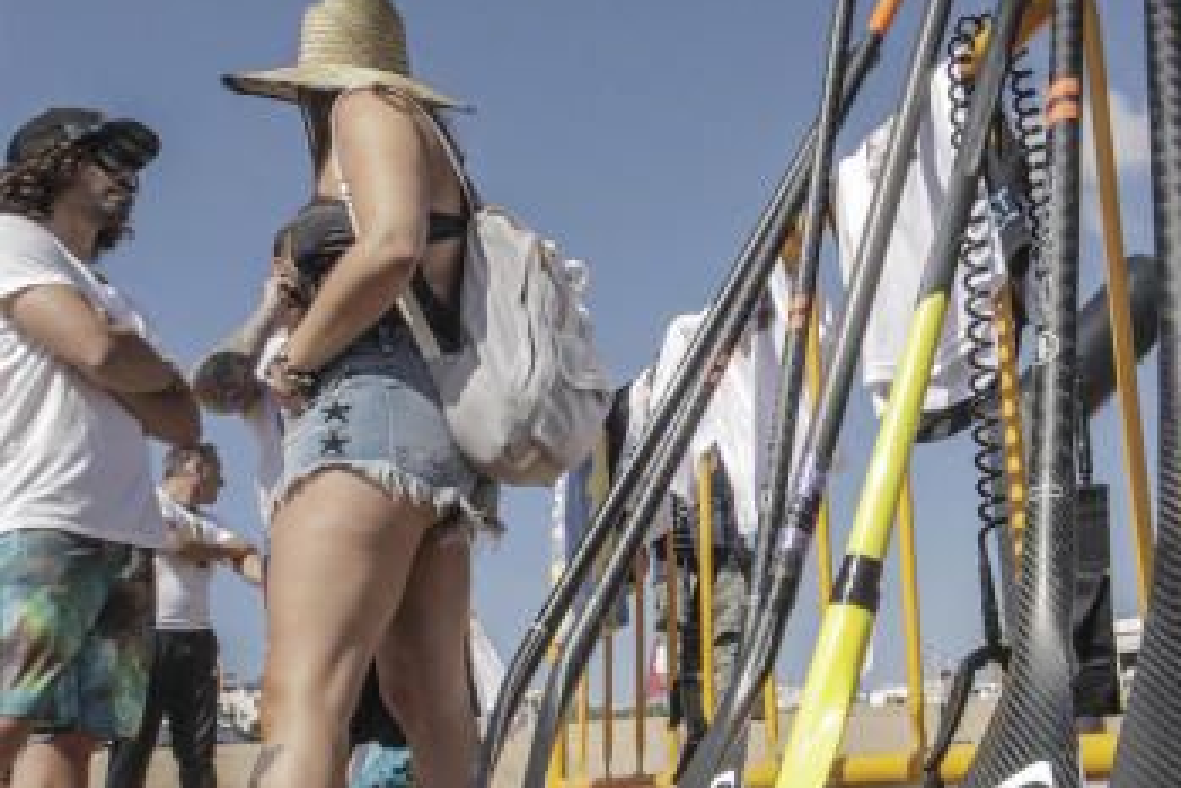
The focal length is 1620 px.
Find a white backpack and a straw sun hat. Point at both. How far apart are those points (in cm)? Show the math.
White backpack: pixel (516, 350), depth ≈ 228.0 cm
Straw sun hat: pixel (346, 52), depth ≈ 242.2 cm
Gap in the image plane ≈ 53.9 cm
Depth gap = 242.2 − 228.0 = 14.2 cm
Total distance = √(gap in the image plane² + depth gap²) = √(53.9² + 14.2²) = 55.7 cm
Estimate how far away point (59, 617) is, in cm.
267.1
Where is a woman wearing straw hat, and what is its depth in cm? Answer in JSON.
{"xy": [343, 515], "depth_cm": 215.6}
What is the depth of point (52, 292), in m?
2.622
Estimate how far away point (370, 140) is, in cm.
222.7
